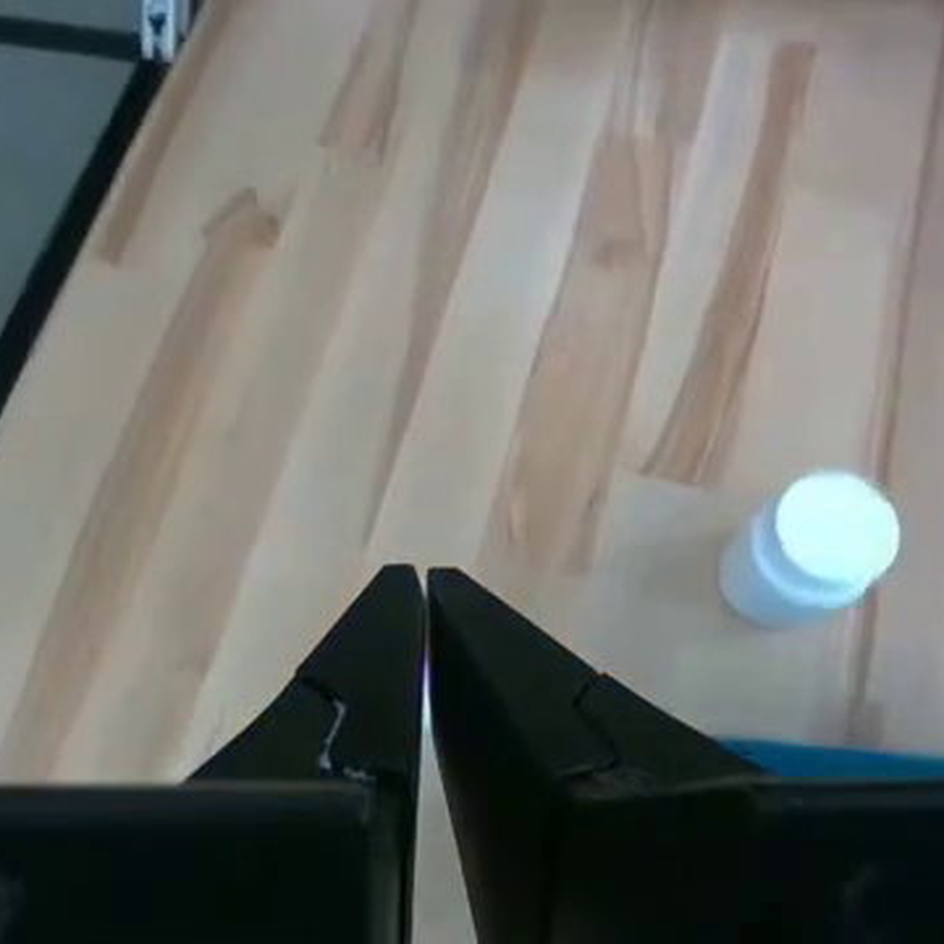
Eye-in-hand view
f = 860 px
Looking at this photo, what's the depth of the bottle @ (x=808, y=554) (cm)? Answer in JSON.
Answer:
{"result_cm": 25.9}
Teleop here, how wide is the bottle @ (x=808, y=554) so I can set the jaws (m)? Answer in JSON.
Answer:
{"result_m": 0.040}
